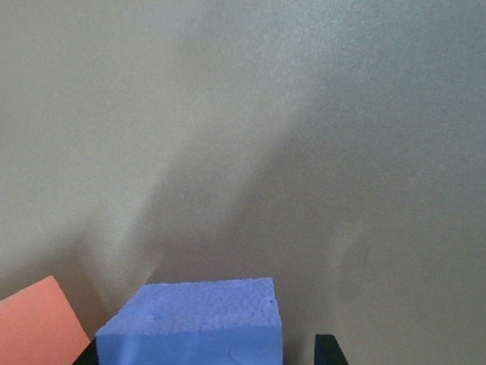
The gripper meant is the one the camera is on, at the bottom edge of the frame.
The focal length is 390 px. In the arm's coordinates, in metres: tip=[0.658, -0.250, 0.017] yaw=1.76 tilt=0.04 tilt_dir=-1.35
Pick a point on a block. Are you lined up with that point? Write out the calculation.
Block: pixel (190, 355)
Going straight down, the gripper lands at: (216, 358)
Gap right in the picture ~ -0.003 m
Gap up in the picture ~ 0.019 m
Picture right, in the arm's axes = (cos(yaw), sin(yaw)) = (cos(1.76), sin(1.76)) = (-0.188, 0.982)
Picture up, in the arm's axes = (-sin(yaw), cos(yaw)) = (-0.982, -0.188)
Move = gap right * picture right + gap up * picture up = -0.003 * (-0.188, 0.982) + 0.019 * (-0.982, -0.188) = (-0.018, -0.007) m
New position = tip + move = (0.658, -0.250) + (-0.018, -0.007) = (0.640, -0.257) m
Length of the move = sqrt((-0.018)**2 + (-0.007)**2) = 0.019 m
Lined up (within 0.02 m)? 0.019 < 0.02, so yes
